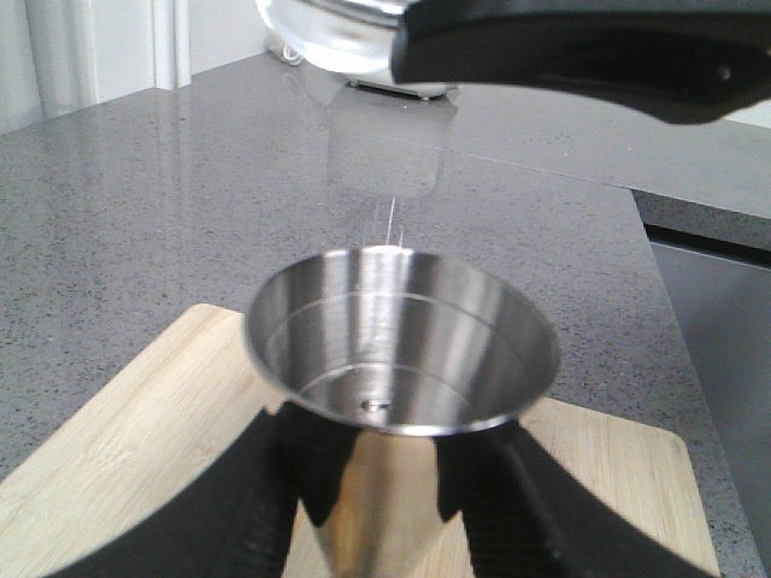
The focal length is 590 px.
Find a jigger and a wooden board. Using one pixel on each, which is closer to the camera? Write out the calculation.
Jigger: at (400, 354), depth ≈ 11.8 cm
Wooden board: at (183, 400), depth ≈ 28.4 cm
Comparison: 11.8 < 28.4
Closer to the camera: jigger
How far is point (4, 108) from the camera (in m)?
0.591
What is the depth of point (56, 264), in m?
0.399
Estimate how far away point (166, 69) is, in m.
0.802
